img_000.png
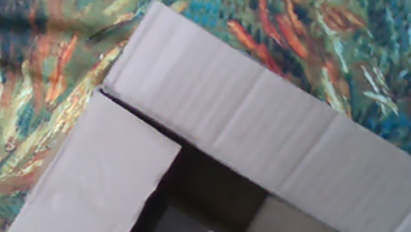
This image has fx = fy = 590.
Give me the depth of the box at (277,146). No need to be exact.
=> 322 mm
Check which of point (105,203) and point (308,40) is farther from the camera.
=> point (308,40)
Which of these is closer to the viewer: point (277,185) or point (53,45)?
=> point (277,185)
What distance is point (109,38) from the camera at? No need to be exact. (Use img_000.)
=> 448 mm
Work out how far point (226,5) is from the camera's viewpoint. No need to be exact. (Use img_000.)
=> 466 mm
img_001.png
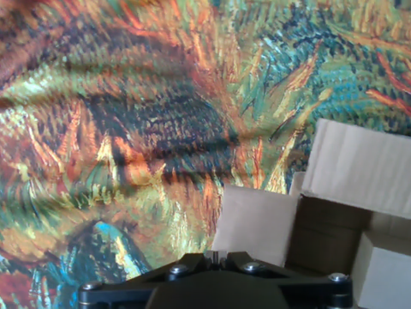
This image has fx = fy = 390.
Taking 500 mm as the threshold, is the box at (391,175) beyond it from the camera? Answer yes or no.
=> no
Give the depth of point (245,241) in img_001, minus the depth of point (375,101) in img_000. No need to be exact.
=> -208 mm
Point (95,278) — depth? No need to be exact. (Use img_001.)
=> 465 mm
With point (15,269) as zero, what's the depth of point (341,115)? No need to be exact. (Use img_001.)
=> -90 mm
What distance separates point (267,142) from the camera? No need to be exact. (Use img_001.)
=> 407 mm
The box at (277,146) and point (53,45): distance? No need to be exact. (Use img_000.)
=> 203 mm
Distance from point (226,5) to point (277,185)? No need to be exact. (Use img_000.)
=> 187 mm
